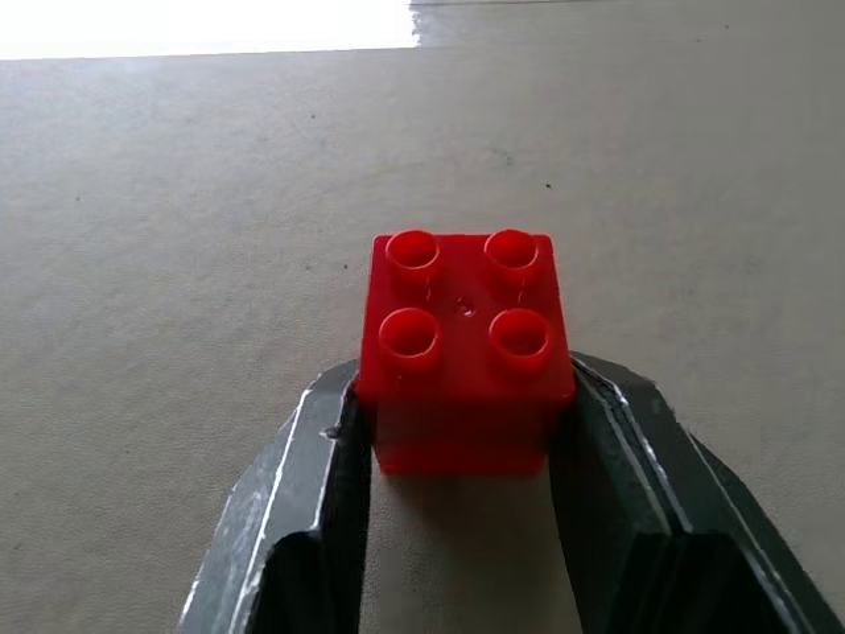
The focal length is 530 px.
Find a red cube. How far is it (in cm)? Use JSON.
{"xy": [462, 349], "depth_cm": 7.8}
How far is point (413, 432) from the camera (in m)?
0.084
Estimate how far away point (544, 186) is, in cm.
14.5
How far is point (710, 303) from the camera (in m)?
0.120
